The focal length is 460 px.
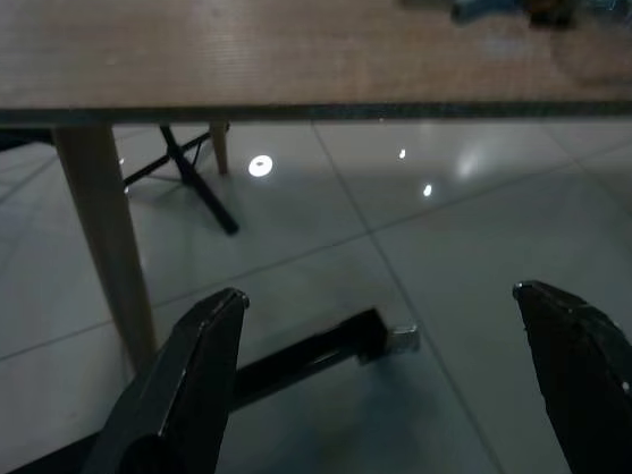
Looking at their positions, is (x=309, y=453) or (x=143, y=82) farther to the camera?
(x=309, y=453)

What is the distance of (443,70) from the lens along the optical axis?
20.1 centimetres

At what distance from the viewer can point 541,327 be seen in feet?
0.314

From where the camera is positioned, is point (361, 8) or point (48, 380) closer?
point (361, 8)

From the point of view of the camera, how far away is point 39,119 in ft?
0.681

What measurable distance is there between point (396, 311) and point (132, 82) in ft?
2.511

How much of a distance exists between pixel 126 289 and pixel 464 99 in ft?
1.474

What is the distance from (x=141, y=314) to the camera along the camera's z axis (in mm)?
571

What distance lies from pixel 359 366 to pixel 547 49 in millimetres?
739

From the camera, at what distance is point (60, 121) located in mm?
208

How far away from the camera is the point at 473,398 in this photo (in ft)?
2.703

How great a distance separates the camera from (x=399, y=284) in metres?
0.932

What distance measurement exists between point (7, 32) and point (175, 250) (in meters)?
0.791

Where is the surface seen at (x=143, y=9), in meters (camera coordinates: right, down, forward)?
(-0.093, -0.123, 0.251)

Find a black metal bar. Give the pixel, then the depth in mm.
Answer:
(297, 347), 777 mm

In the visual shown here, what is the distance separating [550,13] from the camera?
215mm

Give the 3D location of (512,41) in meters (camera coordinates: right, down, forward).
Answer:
(0.092, -0.091, 0.210)

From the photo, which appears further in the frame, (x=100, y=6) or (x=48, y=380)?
(x=48, y=380)

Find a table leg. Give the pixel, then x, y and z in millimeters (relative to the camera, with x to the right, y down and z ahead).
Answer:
[103,240], at (-209, 4, 467)
